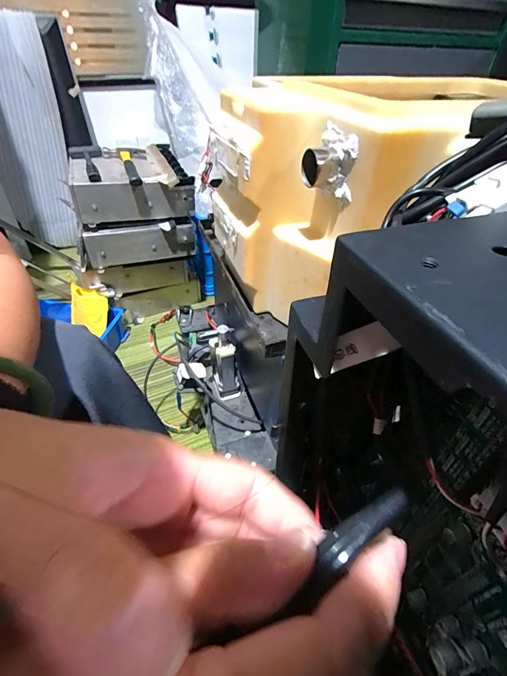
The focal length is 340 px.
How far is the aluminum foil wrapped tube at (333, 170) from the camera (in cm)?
29.5
